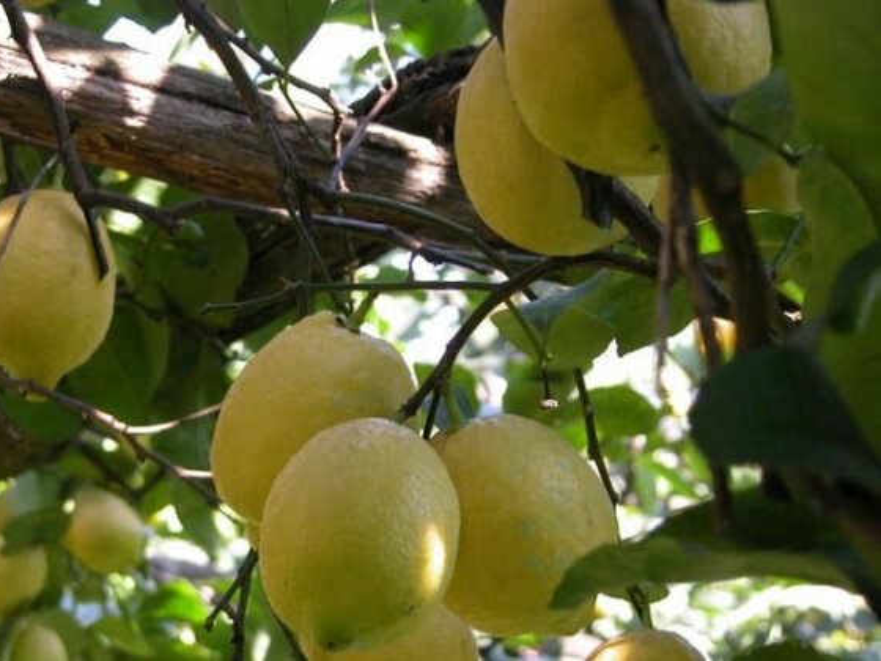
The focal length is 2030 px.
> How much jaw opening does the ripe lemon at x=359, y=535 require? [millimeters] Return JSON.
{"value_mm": 78}
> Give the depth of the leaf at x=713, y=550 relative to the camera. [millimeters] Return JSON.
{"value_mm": 681}
